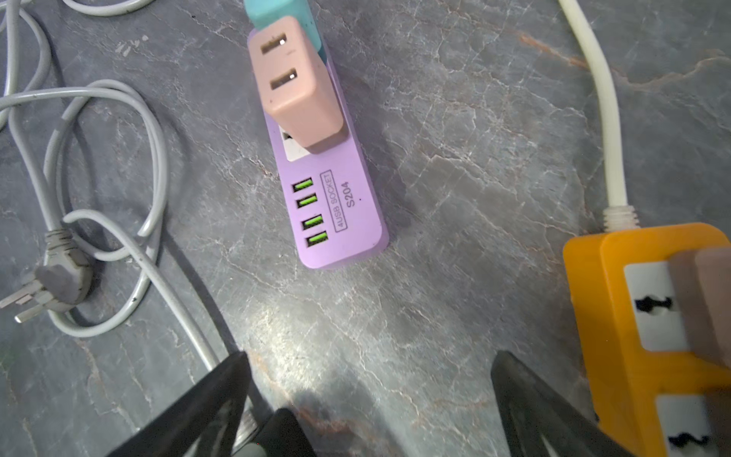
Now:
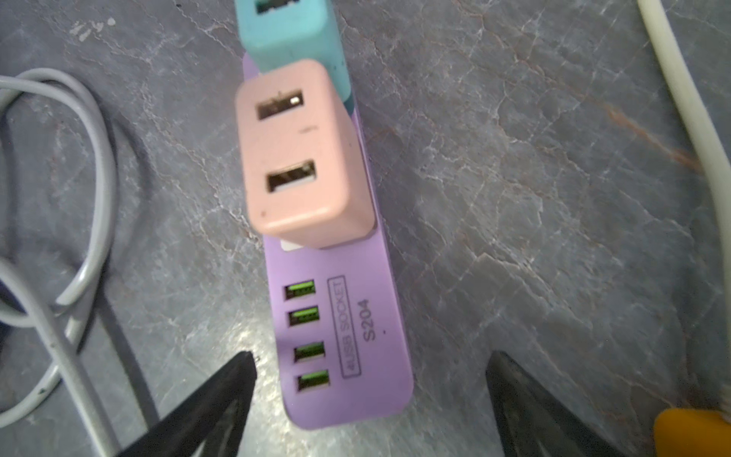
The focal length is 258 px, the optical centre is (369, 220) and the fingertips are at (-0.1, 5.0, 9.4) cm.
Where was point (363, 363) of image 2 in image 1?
[348, 221]
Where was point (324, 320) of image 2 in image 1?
[320, 200]
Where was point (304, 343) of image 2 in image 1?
[309, 217]
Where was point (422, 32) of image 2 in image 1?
[377, 4]
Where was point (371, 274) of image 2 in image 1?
[348, 164]
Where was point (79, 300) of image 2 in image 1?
[152, 234]
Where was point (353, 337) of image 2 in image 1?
[340, 206]
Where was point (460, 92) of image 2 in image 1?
[409, 43]
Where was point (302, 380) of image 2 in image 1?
[310, 241]
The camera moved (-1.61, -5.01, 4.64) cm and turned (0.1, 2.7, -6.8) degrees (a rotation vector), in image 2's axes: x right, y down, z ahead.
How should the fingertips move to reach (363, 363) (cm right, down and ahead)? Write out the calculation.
Match in image 1: (348, 221)
Lens distortion: small
Without the rotation = (348, 221) rotated by (-0.1, -2.7, 6.8) degrees = (336, 218)
Parallax in y = 218 - 363 = -145 px
Pixels from centre = 218 - 220 = -2 px
Depth = (focal length * move down - pixels from centre * move ahead) / parallax = (258 * (-5.01) - (-2) * 4.64) / (-145) = (-1292.58 - (-9.28)) / (-145) = -1283.3 / (-145) = 8.9 cm
Right of the camera ~ -0.2 cm
Down from the camera ~ 4.6 cm
Offset = (right, down, depth) - fingertips = (-0.2, 4.6, 8.9) - (-0.1, 5.0, 9.4) = (-0.1, -0.4, -0.5) cm
Between the fingers? yes
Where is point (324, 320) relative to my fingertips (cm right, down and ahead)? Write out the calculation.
Match in image 1: (320, 200)
Lens distortion: small
Without the rotation = (320, 200) rotated by (-0.1, -2.7, 6.8) degrees = (310, 194)
Parallax in y = 194 - 320 = -126 px
Pixels from centre = 194 - 220 = -26 px
Depth = (focal length * move down - pixels from centre * move ahead) / parallax = (258 * (-5.01) - (-26) * 4.64) / (-126) = (-1292.58 - (-120.64)) / (-126) = -1171.94 / (-126) = 9.3 cm
Right of the camera ~ -1.6 cm
Down from the camera ~ 3.4 cm
Offset = (right, down, depth) - fingertips = (-1.6, 3.4, 9.3) - (-0.1, 5.0, 9.4) = (-1.5, -1.6, -0.1) cm
Between the fingers? maybe
